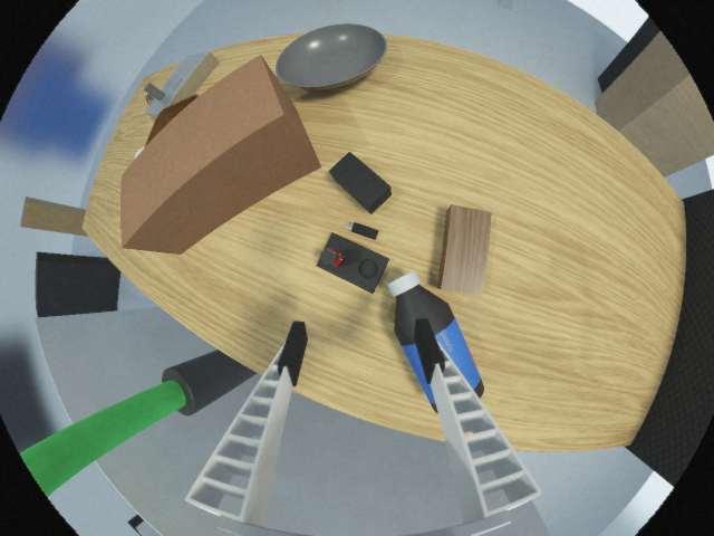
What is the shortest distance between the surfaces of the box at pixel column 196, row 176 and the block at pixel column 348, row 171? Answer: around 2.5 cm
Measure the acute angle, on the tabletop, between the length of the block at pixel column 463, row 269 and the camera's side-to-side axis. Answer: around 81°
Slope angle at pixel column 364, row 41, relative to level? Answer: around 43°
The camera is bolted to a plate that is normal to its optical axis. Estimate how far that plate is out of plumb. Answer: around 81°
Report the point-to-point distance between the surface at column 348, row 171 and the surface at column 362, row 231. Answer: around 6.7 cm
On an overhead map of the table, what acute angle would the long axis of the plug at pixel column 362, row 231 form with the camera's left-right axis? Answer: around 21°
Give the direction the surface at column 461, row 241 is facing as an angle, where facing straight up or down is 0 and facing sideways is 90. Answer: around 0°
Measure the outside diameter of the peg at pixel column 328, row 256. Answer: around 1.6 cm
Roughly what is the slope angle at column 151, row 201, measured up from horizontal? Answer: around 0°
